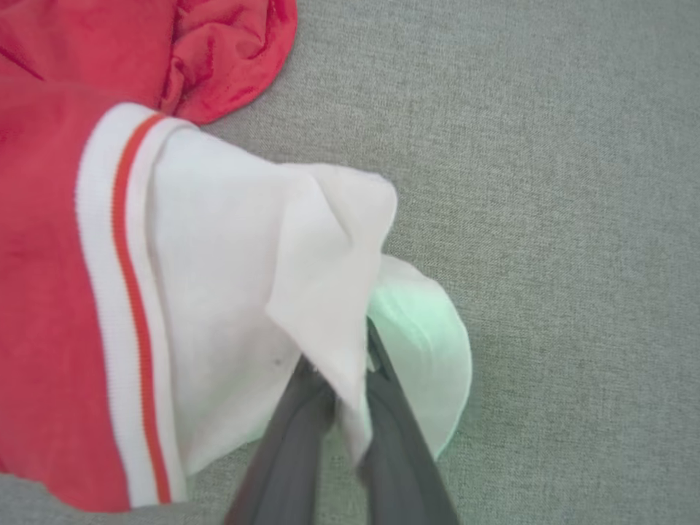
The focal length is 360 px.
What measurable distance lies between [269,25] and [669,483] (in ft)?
0.871

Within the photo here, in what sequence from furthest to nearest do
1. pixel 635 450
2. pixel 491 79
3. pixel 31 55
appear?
pixel 491 79
pixel 635 450
pixel 31 55

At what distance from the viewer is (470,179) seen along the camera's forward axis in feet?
0.535

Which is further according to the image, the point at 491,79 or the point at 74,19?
the point at 491,79

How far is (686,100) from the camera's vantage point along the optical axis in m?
0.194

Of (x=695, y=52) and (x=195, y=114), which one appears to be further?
(x=695, y=52)

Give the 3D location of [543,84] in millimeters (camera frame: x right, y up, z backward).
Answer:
(94, 87, -183)

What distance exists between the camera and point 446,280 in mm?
150

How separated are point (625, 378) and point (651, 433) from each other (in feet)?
0.089

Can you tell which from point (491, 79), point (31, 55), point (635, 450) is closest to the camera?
point (31, 55)

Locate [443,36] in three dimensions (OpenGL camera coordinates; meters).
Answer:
(0.046, 0.110, -0.184)

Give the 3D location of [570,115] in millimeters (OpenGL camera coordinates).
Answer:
(106, 71, -179)

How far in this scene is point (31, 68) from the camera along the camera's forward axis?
12.2 cm

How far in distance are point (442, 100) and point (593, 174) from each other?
0.078 meters

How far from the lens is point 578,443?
0.145m

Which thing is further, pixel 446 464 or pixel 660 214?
pixel 660 214

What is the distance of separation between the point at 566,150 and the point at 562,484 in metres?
0.148

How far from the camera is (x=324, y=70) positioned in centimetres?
17.0

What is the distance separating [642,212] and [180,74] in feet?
0.690

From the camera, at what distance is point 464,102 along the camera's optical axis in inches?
6.83

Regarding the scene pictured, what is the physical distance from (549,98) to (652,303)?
0.108 meters

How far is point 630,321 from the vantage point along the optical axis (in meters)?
0.158

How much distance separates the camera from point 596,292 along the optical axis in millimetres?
158
